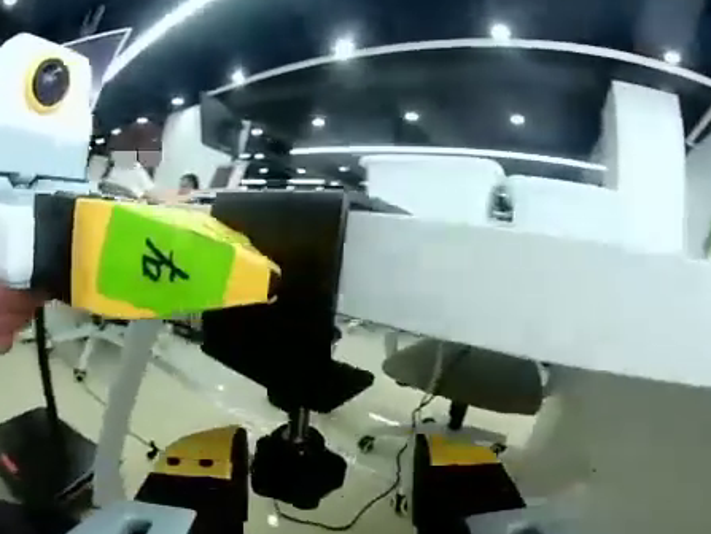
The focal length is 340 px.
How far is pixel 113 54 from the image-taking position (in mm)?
475

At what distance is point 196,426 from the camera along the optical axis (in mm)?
1066

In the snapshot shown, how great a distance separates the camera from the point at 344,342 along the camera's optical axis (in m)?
2.50

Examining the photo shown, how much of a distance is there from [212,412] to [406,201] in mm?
1105

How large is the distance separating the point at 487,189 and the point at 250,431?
3.856 ft

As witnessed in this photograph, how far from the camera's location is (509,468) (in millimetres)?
1043

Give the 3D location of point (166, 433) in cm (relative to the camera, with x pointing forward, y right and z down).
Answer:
(96.5, -67.4, 60.6)

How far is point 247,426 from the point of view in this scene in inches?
45.59

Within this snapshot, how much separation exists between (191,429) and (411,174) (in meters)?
1.17

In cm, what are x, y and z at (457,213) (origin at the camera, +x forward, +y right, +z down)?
(91.3, 28.9, -15.0)

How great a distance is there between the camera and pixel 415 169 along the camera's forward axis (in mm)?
948

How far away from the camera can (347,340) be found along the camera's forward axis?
2543mm

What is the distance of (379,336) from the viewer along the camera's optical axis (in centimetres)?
280.4

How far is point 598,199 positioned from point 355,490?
3.606 ft

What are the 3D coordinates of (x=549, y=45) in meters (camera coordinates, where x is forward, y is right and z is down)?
(2.125, 1.763, -1.954)

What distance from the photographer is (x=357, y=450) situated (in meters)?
1.13
